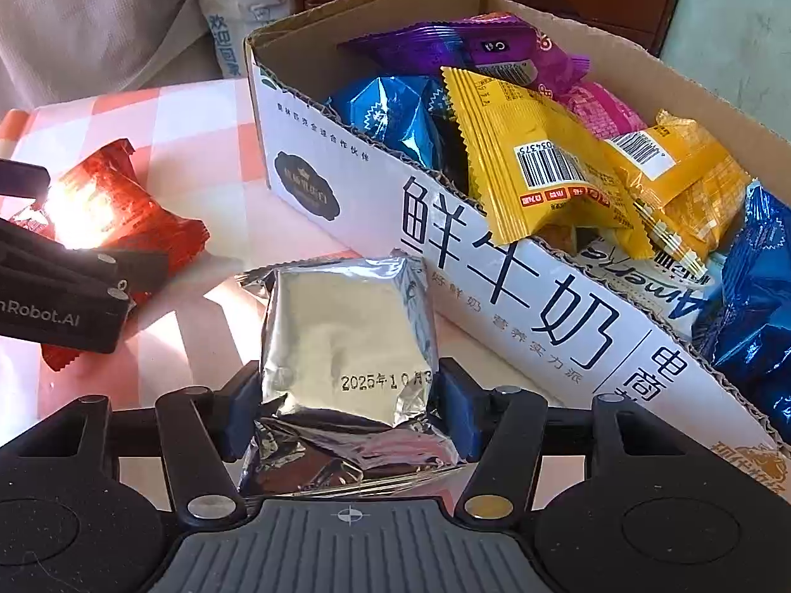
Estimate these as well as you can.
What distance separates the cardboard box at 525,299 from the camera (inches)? 5.6 in.
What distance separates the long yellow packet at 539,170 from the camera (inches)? 5.2 in.
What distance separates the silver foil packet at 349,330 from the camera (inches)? 5.1 in.
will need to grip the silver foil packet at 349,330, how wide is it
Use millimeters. 48 mm.
